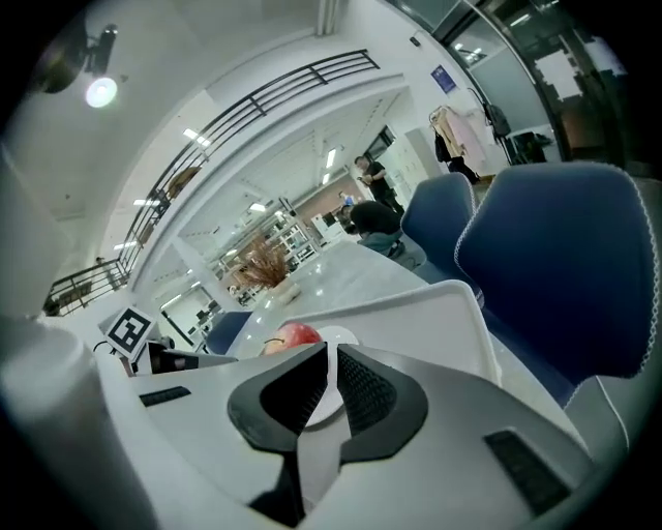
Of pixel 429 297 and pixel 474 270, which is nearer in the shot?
pixel 429 297

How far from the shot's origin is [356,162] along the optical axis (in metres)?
2.462

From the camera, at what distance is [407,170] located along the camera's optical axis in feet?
10.443

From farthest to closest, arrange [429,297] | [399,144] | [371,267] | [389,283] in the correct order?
[399,144] > [371,267] > [389,283] > [429,297]

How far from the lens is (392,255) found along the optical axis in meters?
2.019

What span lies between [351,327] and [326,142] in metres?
4.504

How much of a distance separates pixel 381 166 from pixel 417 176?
1344 mm

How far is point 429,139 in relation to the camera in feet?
7.764

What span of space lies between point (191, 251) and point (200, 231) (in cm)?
123.5

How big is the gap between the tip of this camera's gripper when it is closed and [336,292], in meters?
0.327

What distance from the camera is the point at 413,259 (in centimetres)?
169.3

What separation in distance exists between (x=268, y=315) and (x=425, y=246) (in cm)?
74.6

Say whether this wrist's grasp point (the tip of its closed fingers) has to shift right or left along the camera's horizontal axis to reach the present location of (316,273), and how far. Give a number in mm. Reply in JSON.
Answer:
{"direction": "left", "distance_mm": 64}

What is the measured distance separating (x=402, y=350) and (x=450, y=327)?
62 mm

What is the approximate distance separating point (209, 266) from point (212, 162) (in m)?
1.861

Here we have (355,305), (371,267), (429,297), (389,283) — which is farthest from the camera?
(371,267)

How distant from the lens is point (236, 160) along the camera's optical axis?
193.9 centimetres

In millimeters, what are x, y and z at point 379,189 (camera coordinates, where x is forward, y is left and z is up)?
(2495, -822, 1356)

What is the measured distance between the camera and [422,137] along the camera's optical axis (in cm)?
244.5

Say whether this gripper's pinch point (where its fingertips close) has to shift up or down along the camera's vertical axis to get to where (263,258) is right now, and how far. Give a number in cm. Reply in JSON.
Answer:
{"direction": "up", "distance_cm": 8.6}

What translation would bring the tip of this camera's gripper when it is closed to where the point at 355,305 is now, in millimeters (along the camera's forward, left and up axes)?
(163, -48, -14)

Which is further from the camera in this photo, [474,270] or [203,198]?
[203,198]

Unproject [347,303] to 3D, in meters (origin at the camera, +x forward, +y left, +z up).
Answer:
(0.352, -0.035, -0.083)

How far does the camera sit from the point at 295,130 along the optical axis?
196.1 cm

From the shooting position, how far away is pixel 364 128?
3.696 meters

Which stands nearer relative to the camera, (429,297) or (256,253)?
(429,297)

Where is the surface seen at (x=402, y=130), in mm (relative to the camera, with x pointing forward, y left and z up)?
(2806, -1678, 3237)
